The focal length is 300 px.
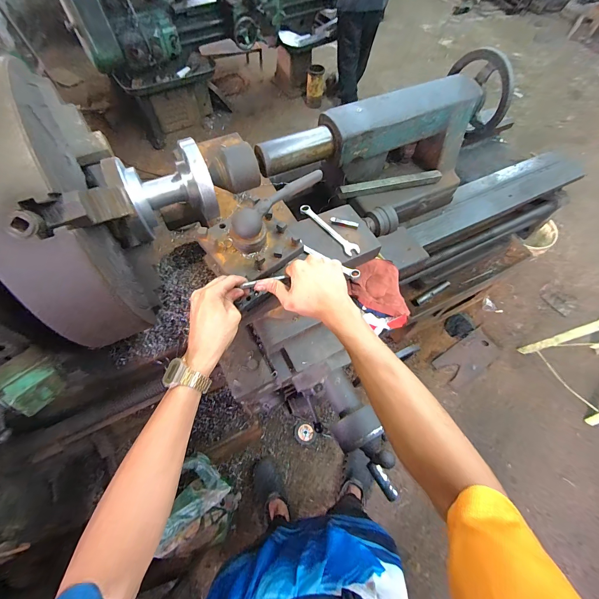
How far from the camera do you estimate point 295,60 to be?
232.8 centimetres

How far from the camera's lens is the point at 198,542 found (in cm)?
101.2

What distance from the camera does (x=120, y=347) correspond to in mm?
786

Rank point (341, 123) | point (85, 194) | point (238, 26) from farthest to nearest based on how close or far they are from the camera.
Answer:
point (238, 26) → point (341, 123) → point (85, 194)

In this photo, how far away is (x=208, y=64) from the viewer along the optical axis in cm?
197.1

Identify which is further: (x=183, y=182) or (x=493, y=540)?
(x=183, y=182)

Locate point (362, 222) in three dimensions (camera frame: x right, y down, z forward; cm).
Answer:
(13.7, -16.9, 66.3)

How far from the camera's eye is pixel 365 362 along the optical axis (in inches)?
15.02

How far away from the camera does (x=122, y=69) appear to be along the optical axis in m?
1.72

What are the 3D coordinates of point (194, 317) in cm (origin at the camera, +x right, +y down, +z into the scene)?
(-14.0, 2.4, 40.0)

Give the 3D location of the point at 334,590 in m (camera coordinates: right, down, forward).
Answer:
(0.047, 0.400, 0.436)

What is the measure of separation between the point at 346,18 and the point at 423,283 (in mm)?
2000

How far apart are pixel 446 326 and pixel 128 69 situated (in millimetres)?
2360

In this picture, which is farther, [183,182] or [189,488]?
[189,488]

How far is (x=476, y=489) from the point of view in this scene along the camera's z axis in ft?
0.97

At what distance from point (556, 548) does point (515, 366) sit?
2.343ft

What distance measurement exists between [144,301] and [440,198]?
0.88 metres

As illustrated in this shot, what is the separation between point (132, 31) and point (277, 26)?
946 millimetres

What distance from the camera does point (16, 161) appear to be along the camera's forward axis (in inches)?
13.74

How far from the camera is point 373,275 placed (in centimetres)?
75.0

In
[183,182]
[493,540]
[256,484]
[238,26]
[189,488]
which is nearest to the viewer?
[493,540]

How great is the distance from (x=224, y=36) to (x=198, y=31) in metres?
0.20

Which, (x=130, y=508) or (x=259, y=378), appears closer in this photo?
(x=130, y=508)
